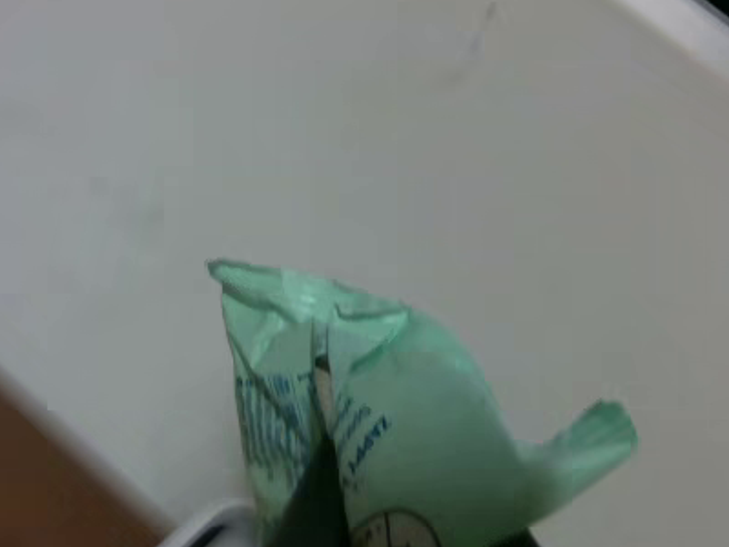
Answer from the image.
**depth from camera for the crinkly pale-green plastic packet at [369, 427]
(in cm) Return JSON.**
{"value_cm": 7.6}

**Is the separation between point [154, 51] and the camera under 40 cm? Return JSON.**
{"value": true}

**Say which is nearer to the lens: point [507, 274] or point [73, 61]. Return JSON.**
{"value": "point [507, 274]"}

**how much behind point [265, 168] is point [64, 254]
(in cm) Return JSON.**
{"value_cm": 4.4}

**Is point [225, 75] or is point [496, 28] the farther one from the camera? Return JSON.**
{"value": "point [225, 75]"}

